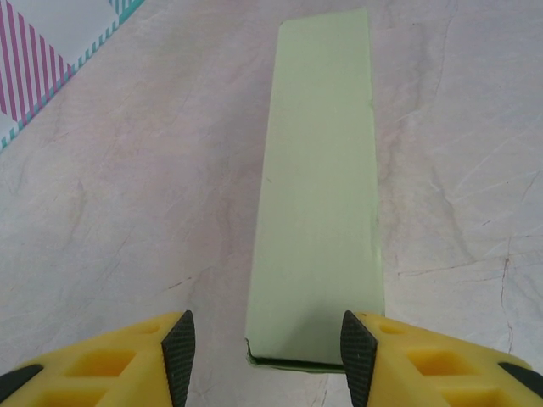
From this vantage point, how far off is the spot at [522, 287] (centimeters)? 17.6cm
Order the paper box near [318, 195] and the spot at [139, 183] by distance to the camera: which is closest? The paper box near [318, 195]
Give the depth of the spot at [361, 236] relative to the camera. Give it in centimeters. 10.5cm
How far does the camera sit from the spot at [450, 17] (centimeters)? 26.9cm
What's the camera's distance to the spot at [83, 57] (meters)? 0.391m
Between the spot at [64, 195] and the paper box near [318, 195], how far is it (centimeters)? 25.8cm
